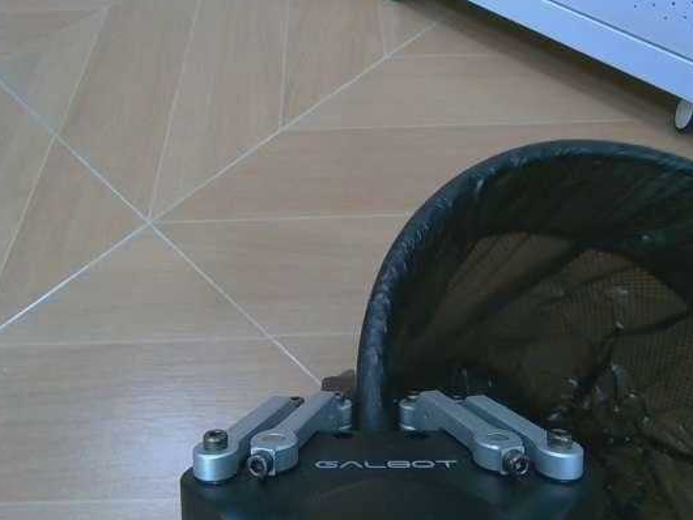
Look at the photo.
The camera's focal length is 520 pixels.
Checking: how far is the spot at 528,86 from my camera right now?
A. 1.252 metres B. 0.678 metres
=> B.
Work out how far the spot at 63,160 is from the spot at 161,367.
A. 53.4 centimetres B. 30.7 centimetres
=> B.
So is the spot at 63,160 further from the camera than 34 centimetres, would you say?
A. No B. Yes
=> B.
